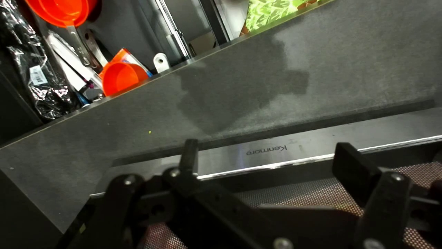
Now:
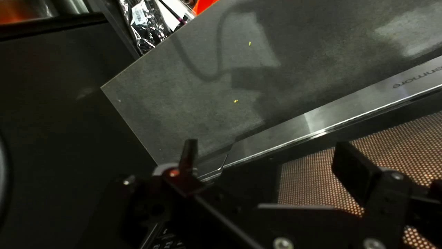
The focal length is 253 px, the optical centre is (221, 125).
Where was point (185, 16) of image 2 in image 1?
[91, 81]
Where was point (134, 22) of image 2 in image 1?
[32, 83]
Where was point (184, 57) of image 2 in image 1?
[86, 136]
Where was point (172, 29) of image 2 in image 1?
[78, 89]
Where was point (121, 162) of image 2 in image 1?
[11, 235]
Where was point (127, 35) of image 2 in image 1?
[22, 94]
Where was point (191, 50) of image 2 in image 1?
[94, 131]
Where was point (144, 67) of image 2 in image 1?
[42, 140]
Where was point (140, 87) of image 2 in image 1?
[37, 157]
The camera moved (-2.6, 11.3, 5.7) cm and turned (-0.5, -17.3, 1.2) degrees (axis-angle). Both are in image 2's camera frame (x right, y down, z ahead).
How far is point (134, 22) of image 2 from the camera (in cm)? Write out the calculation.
Match in image 1: (32, 83)
Lens distortion: small
Without the rotation = (32, 83) rotated by (0.5, 17.3, -1.2) degrees = (131, 90)
Disparity in y = 90 - 22 = 68 px
Pixels from centre = 90 - 125 = -35 px
Depth = (focal length * move down - pixels from centre * move ahead) / disparity = (253 * 11.3 - (-35) * 5.7) / 68 = (2858.9 - (-199.5)) / 68 = 3058.4 / 68 = 45.0 cm
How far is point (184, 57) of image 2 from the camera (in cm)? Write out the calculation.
Match in image 1: (86, 136)
Lens distortion: small
Without the rotation = (86, 136) rotated by (0.5, 17.3, -1.2) degrees = (173, 135)
Disparity in y = 135 - 57 = 78 px
Pixels from centre = 135 - 125 = 10 px
Depth = (focal length * move down - pixels from centre * move ahead) / disparity = (253 * 11.3 - 10 * 5.7) / 78 = (2858.9 - 57) / 78 = 2801.9 / 78 = 35.9 cm
